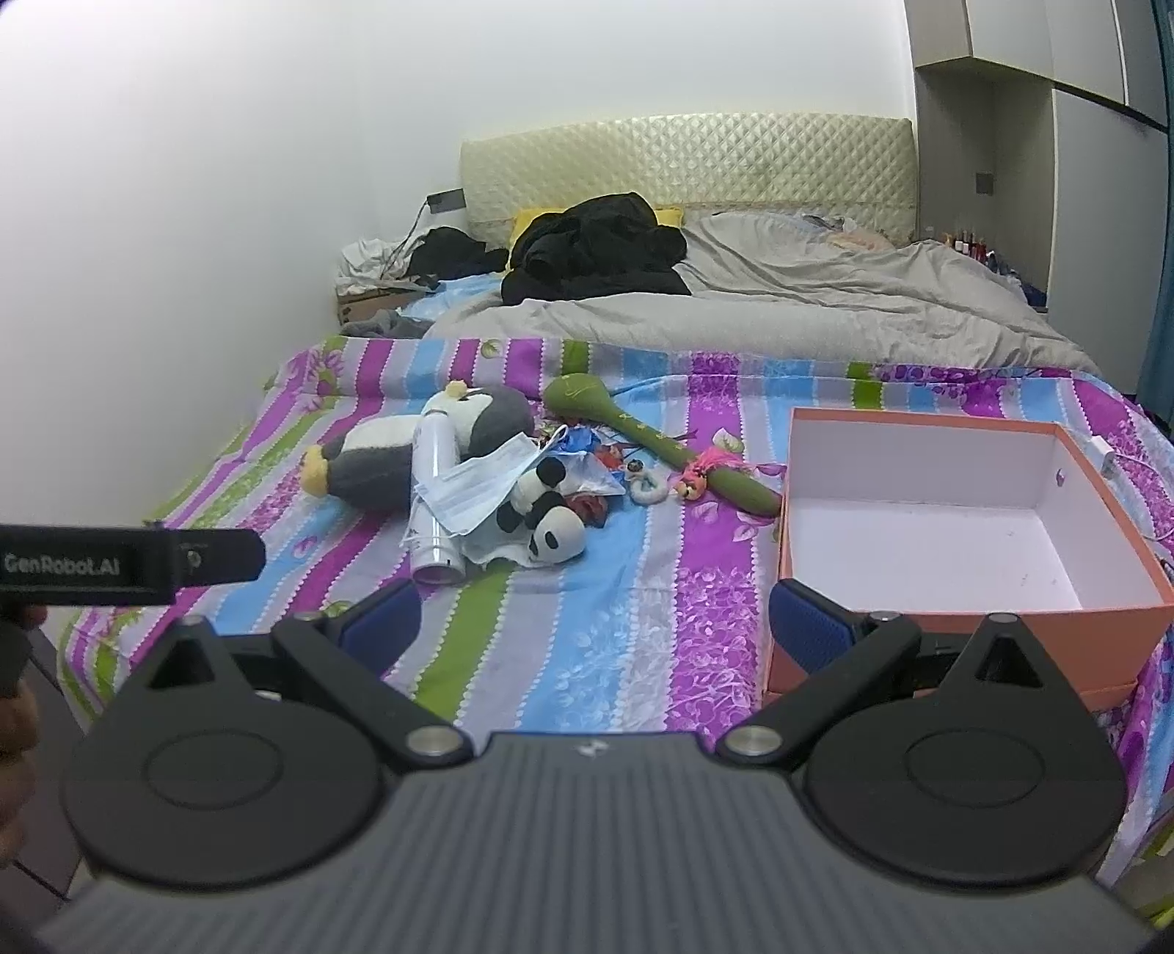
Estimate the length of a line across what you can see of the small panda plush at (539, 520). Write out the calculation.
Actual span ≈ 10.0 cm
Endpoints: (524, 474), (553, 563)
Apparent span = √((553 - 524)² + (563 - 474)²) = 94 px
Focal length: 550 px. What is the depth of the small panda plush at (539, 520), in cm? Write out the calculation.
Distance = focal length × actual span / apparent span = 550 × 10.0 / 94 = 58.5 cm
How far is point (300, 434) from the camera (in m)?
0.929
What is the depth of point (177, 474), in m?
1.158
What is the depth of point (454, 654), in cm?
46.4
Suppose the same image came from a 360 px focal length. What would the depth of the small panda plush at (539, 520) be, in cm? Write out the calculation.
Distance = focal length × actual span / apparent span = 360 × 10.0 / 94 = 38.3 cm
